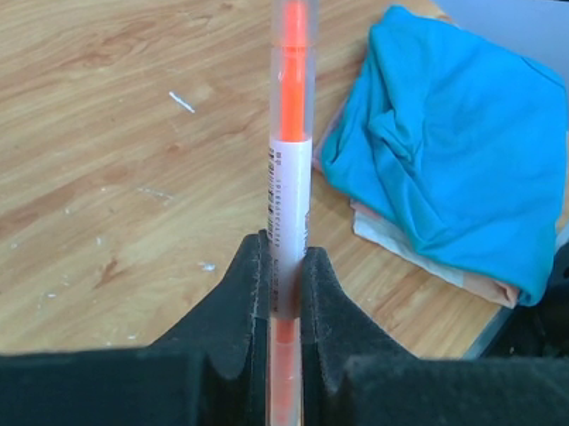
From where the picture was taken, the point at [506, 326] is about 44.8 cm away.
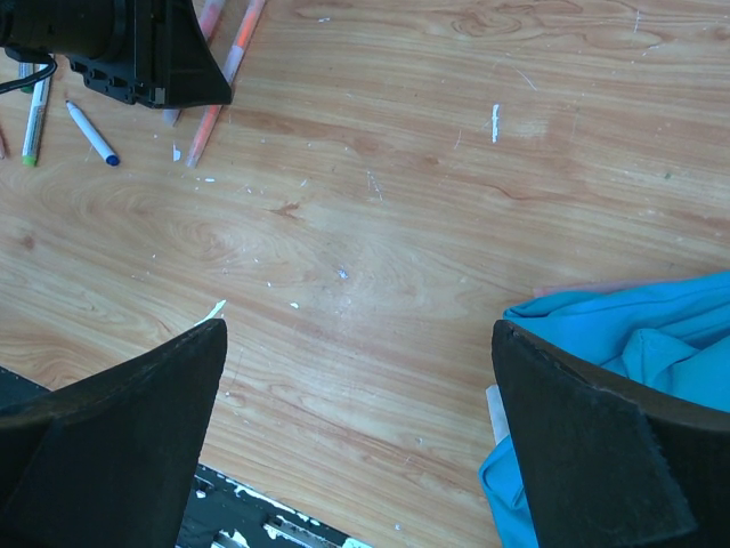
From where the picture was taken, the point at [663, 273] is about 25.9 cm away.
